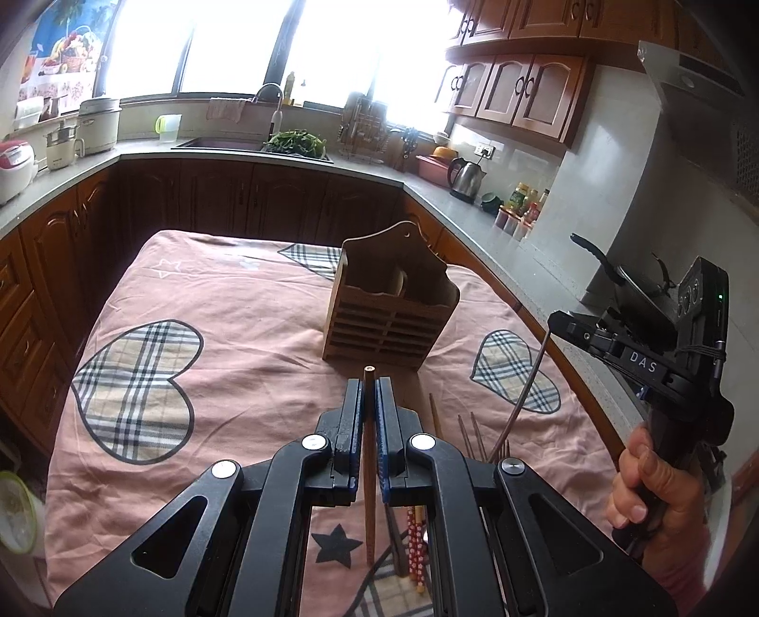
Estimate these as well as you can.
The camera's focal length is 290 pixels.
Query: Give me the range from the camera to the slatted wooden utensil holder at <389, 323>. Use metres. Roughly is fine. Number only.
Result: 0.36
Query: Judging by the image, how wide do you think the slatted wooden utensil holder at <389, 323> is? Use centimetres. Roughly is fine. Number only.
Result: 15
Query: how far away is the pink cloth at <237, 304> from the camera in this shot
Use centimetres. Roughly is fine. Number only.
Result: 41
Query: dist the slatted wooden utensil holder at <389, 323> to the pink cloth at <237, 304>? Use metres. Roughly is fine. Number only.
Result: 0.23
